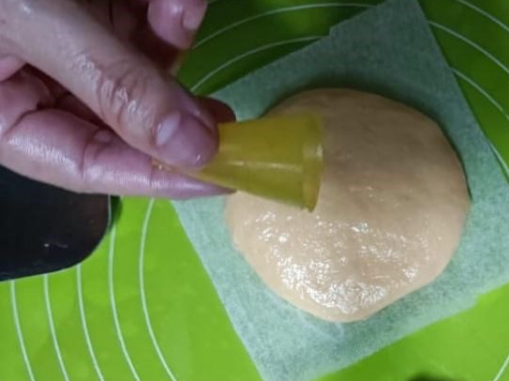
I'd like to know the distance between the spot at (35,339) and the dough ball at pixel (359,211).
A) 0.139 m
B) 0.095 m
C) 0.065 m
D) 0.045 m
A
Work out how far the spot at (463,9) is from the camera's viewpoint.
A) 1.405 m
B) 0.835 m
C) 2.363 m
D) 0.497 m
D
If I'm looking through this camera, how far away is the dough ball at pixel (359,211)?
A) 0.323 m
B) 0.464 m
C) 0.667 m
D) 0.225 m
B
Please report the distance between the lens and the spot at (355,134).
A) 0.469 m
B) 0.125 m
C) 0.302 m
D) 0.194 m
A
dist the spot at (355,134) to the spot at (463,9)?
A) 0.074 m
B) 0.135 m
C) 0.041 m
A
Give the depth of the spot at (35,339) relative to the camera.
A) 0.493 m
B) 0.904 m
A
